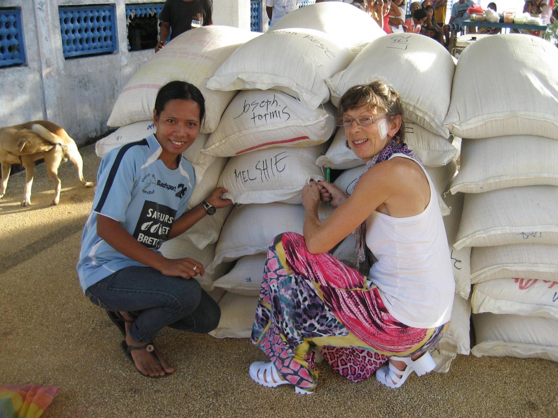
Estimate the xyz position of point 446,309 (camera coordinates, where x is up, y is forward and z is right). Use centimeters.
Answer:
(-35, 175, 59)

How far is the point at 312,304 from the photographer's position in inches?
69.6

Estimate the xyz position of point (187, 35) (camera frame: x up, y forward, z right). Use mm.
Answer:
(881, 2537, -461)

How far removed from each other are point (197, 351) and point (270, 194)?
73 cm

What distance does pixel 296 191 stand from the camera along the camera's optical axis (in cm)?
213

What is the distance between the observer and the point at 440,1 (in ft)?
32.0

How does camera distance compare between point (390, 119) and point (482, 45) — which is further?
point (482, 45)

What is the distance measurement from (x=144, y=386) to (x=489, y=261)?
1.44 meters

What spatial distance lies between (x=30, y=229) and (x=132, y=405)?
72.1 inches

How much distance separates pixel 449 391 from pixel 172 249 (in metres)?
1.31

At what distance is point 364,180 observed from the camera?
5.27 ft

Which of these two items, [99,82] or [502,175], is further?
[99,82]

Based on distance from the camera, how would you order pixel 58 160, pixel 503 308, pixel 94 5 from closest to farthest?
1. pixel 503 308
2. pixel 58 160
3. pixel 94 5

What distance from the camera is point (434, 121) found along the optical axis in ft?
6.61

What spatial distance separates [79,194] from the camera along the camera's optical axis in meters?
3.77

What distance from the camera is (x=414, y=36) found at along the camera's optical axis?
2383 mm

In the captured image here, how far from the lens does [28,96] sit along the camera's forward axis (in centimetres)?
428

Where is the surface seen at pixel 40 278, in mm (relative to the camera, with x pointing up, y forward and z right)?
(-361, 2613, -1245)

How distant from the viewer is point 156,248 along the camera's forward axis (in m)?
2.03

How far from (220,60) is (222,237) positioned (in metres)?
0.83

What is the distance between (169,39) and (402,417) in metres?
4.24

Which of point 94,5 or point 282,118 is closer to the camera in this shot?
point 282,118

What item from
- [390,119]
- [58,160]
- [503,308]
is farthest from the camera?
[58,160]
